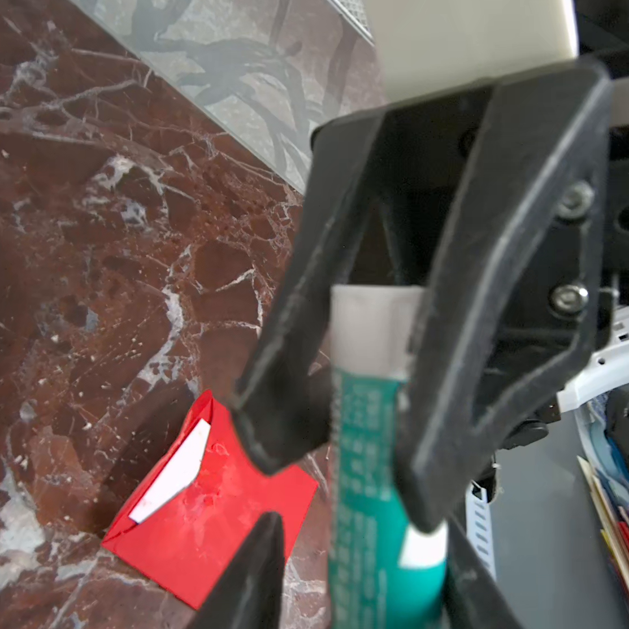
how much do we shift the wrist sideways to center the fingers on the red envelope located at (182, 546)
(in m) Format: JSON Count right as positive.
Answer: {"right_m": -0.108}
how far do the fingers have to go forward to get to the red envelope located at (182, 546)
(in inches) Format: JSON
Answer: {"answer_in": 3.5}
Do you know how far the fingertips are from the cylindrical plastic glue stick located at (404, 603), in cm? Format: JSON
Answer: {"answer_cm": 3.0}
